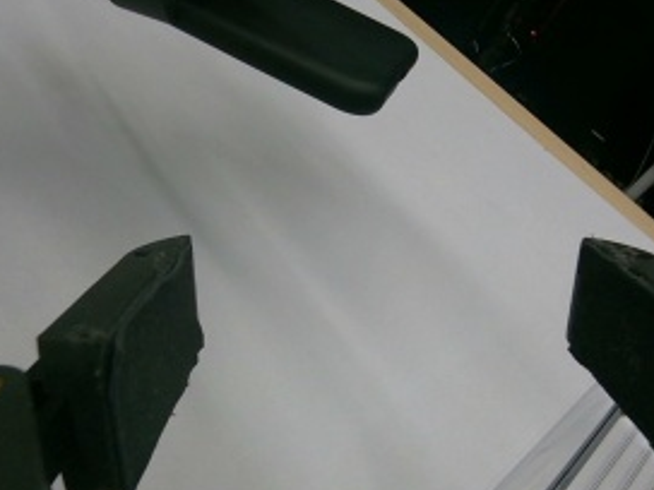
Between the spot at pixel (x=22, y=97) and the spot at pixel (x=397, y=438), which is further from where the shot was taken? the spot at pixel (x=22, y=97)
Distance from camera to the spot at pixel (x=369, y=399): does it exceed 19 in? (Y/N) N
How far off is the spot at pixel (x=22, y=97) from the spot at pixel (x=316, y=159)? about 6.3 in
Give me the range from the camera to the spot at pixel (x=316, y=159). about 12.7 in
